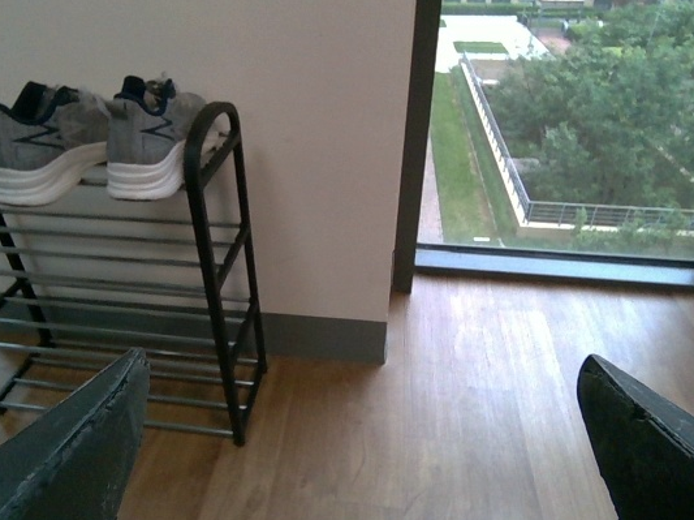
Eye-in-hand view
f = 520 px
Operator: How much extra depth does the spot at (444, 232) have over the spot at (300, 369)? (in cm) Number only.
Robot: 23.1
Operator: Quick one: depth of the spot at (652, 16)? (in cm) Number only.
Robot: 98.6
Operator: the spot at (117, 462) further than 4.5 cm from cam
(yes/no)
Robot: Yes.
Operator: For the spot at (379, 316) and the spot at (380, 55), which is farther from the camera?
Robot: spot at (379, 316)
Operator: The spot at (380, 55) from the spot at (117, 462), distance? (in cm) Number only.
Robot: 69.7
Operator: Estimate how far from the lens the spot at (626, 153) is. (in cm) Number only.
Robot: 115.2
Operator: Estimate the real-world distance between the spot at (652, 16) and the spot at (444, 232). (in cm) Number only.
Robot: 59.6
